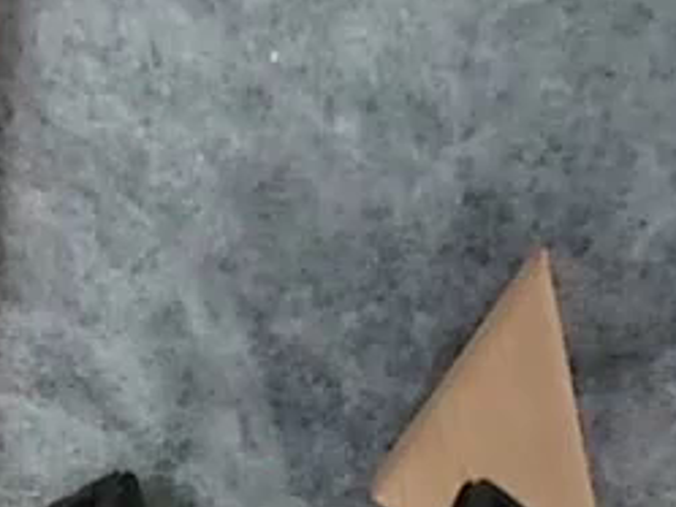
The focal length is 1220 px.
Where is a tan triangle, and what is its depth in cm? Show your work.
Pixel: (500, 416)
Opposite edges: (394, 446), (580, 411)
Size in the image = sqrt((580 - 394)**2 + (446 - 411)**2) = 189 px
Real size ~ 2.1 cm
Distance = focal length * real size / size in the image = 1220 * 2.1 / 189 = 13.6 cm
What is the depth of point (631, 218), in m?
0.144
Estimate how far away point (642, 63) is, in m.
0.141
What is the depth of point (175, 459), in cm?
14.9
